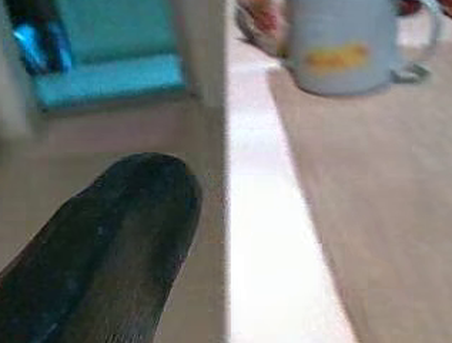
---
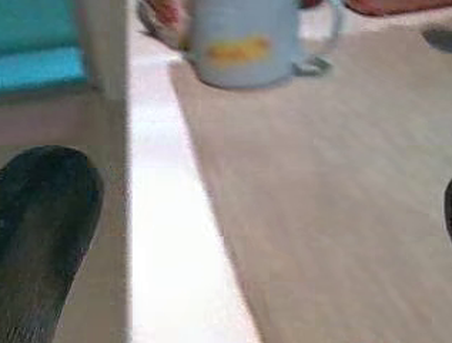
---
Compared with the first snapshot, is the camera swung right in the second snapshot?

yes

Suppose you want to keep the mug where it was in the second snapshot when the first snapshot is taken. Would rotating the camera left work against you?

yes

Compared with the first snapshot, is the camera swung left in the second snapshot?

no

